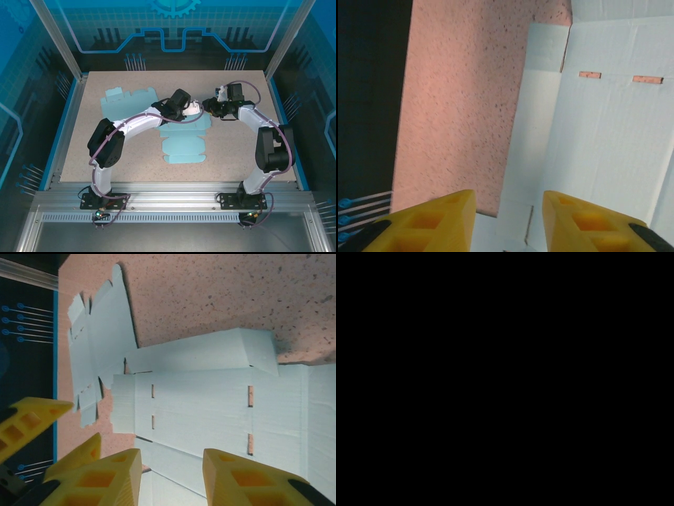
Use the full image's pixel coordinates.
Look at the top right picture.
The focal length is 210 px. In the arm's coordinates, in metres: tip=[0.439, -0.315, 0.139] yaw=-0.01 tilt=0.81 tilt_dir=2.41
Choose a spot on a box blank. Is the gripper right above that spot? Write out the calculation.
Box blank: at (611, 131)
Where the gripper would land: (590, 165)
Gap right in the picture ≈ 0.018 m
Gap up in the picture ≈ 0.031 m
Picture right, in the arm's axes = (cos(yaw), sin(yaw)) = (cos(-0.01), sin(-0.01)) = (1.000, -0.010)
Picture up, in the arm's axes = (-sin(yaw), cos(yaw)) = (0.010, 1.000)
Move = gap right * picture right + gap up * picture up = 0.018 * (1.000, -0.010) + 0.031 * (0.010, 1.000) = (0.018, 0.031) m
New position = tip + move = (0.439, -0.315) + (0.018, 0.031) = (0.457, -0.284) m
Length of the move = sqrt(0.018^2 + 0.031^2) = 0.036 m
Lined up (within 0.02 m)? 0.036 >= 0.02, so no
